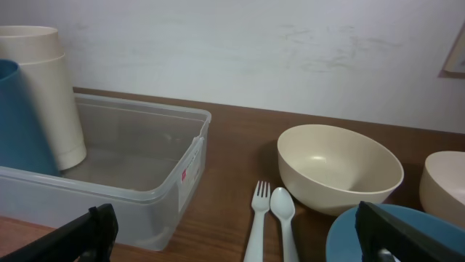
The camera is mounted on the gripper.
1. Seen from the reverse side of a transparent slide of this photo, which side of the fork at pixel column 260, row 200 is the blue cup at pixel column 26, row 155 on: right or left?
Right.
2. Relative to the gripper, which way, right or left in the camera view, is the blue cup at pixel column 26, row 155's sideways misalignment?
Left.
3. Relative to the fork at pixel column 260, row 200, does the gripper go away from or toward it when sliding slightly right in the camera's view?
Toward.
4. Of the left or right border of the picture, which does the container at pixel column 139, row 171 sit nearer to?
Left.
